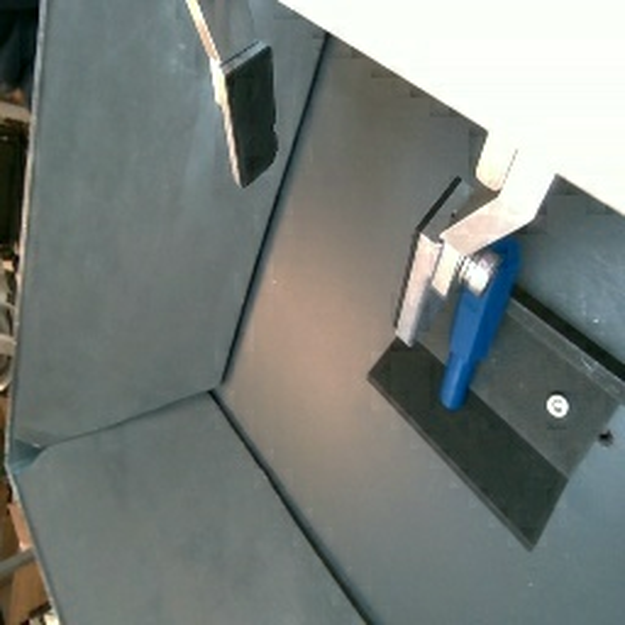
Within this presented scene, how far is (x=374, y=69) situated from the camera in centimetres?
28.6

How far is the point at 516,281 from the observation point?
0.237 m

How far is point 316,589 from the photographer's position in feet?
1.071

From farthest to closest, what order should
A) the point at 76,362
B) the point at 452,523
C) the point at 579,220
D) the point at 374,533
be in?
the point at 76,362 > the point at 374,533 > the point at 452,523 > the point at 579,220

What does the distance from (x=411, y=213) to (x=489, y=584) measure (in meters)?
0.200

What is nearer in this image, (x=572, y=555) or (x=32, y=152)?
(x=572, y=555)

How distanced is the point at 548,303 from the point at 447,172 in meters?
0.089

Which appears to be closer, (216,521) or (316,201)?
(316,201)

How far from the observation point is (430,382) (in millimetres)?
256

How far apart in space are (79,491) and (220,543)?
165 millimetres

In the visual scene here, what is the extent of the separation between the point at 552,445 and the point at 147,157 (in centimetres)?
34.2

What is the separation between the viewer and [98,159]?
327 mm

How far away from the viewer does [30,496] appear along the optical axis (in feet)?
1.311

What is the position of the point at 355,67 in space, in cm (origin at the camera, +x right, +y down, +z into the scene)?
(3.9, -14.3, 29.5)

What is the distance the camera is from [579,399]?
214 mm

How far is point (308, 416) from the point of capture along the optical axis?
0.344m

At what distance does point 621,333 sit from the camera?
20.7 centimetres

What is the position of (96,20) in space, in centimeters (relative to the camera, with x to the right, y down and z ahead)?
(-16.3, -17.0, 29.3)

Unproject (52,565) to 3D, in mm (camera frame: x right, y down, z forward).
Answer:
(-246, 184, 366)

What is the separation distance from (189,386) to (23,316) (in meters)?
0.168

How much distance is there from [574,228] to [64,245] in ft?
1.317

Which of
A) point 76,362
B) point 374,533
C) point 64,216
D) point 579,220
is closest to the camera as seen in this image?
point 579,220

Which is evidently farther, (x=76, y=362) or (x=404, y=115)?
(x=76, y=362)
